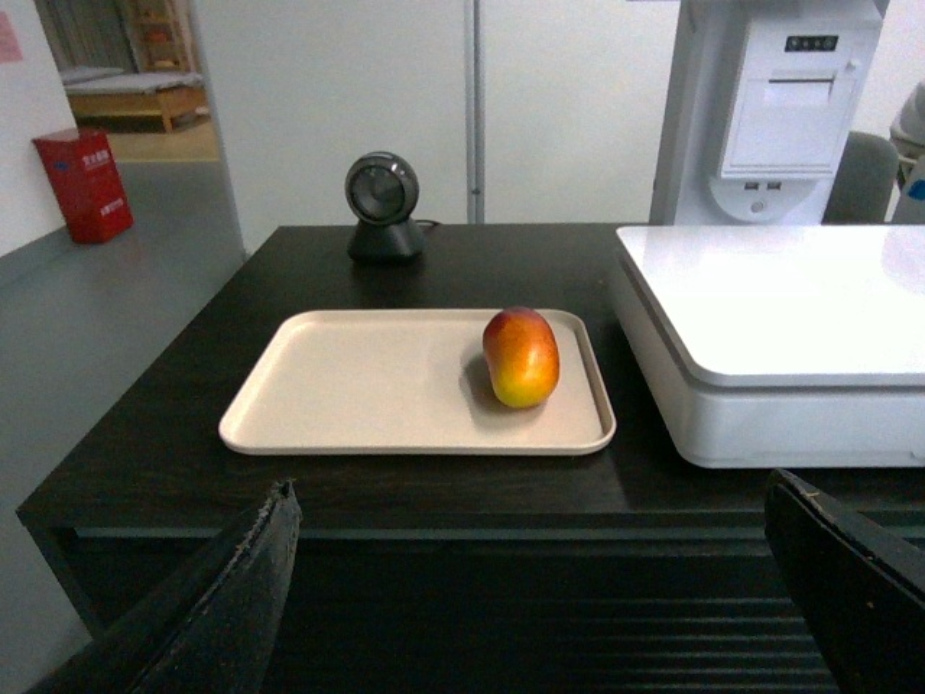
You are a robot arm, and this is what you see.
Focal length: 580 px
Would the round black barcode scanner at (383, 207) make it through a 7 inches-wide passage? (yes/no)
Yes.

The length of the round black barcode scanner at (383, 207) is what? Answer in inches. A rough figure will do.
5

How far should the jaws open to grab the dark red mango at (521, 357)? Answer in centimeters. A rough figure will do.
6

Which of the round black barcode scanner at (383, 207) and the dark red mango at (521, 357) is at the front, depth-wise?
dark red mango

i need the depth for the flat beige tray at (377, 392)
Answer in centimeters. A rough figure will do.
49

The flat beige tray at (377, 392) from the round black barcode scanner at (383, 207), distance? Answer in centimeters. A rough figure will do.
32

